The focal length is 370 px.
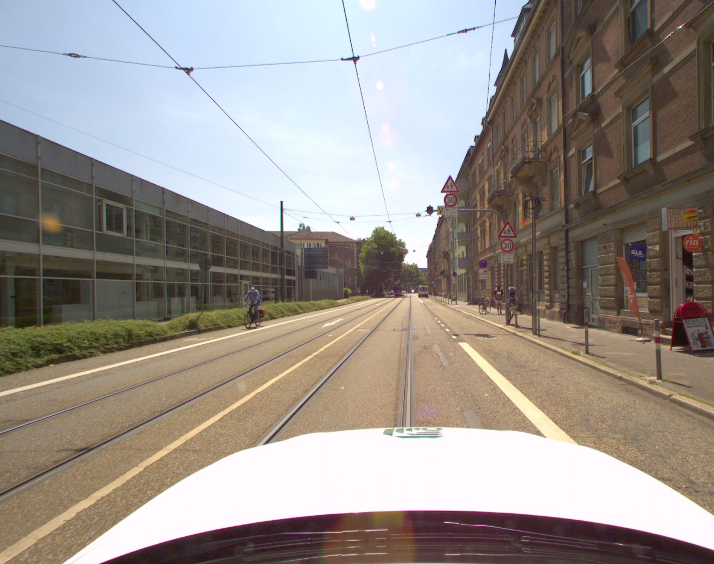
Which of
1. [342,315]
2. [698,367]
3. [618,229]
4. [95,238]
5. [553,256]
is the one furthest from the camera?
[342,315]

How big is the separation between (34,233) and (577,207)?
65.7 ft

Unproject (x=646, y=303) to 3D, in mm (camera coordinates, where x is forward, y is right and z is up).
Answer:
(9617, 8515, -633)

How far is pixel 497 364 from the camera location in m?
7.40

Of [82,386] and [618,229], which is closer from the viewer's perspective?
[82,386]

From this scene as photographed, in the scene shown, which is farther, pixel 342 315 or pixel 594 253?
pixel 342 315

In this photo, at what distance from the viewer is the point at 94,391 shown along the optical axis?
21.4ft

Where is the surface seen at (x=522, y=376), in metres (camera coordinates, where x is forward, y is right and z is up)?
(6.30, 3.07, -1.71)

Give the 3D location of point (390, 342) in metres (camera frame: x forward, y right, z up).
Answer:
(10.97, 1.10, -1.82)

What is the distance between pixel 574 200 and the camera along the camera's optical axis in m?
13.3

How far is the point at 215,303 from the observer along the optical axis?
28162mm

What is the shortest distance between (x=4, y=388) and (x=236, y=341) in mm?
5778

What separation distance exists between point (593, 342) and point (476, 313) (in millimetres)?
13685

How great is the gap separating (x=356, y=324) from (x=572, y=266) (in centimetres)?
979

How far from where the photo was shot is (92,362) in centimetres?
950

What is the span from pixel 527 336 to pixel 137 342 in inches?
469

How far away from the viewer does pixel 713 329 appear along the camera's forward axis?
6808 mm

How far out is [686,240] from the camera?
7.32 metres

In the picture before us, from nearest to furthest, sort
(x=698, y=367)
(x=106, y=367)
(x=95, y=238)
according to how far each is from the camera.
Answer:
1. (x=698, y=367)
2. (x=106, y=367)
3. (x=95, y=238)

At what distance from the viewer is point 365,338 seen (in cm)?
1203

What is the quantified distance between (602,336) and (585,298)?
3559 mm

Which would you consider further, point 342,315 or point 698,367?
point 342,315

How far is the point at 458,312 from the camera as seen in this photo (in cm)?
2528
